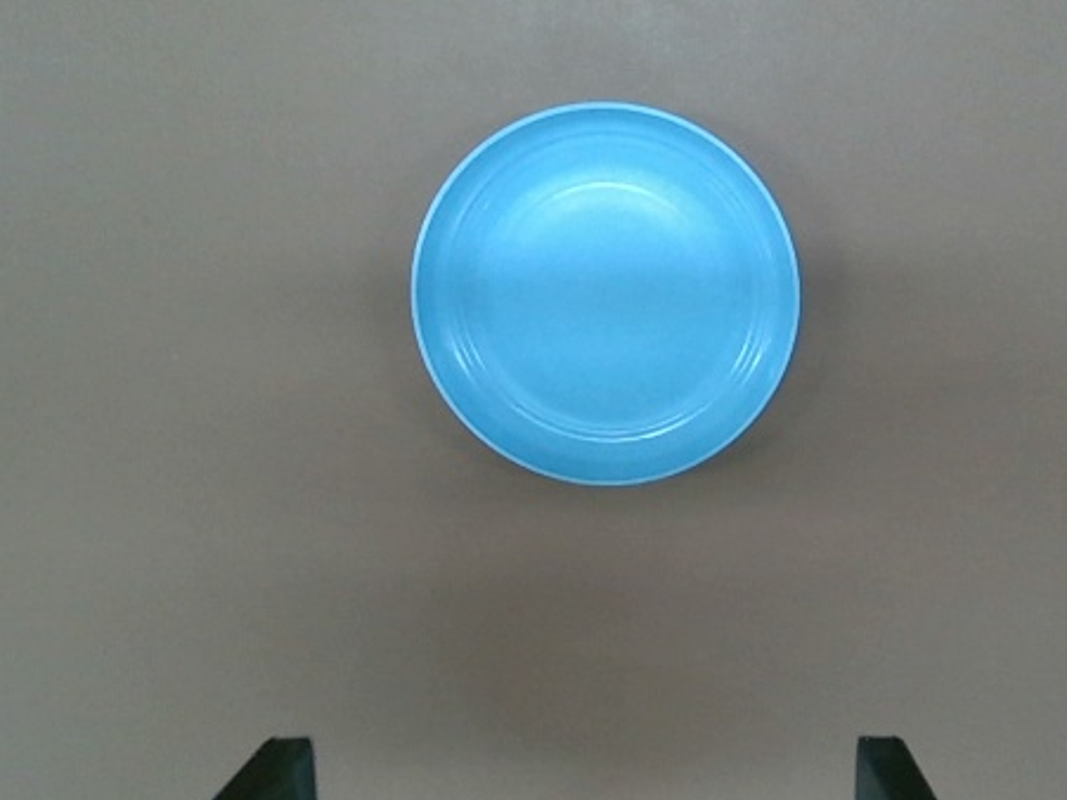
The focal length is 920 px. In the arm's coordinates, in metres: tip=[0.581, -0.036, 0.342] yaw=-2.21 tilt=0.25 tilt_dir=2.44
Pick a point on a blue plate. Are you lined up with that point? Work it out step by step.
Blue plate: pixel (602, 294)
Going straight down, the gripper lands at: (634, 312)
Gap right in the image ≈ -0.016 m
Gap up in the image ≈ 0.010 m
Image right, in the arm's axes = (cos(yaw), sin(yaw)) = (cos(-2.21), sin(-2.21)) = (-0.597, -0.803)
Image up, in the arm's axes = (-sin(yaw), cos(yaw)) = (0.803, -0.597)
Move = gap right × image right + gap up × image up = -0.016 × (-0.597, -0.803) + 0.010 × (0.803, -0.597) = (0.018, 0.007) m
Goal = tip + move = (0.581, -0.036) + (0.018, 0.007) = (0.599, -0.029) m
Distance to move = √(0.018² + 0.007²) = 0.019 m
Lined up (within 0.02 m)? 0.019 < 0.02, so yes
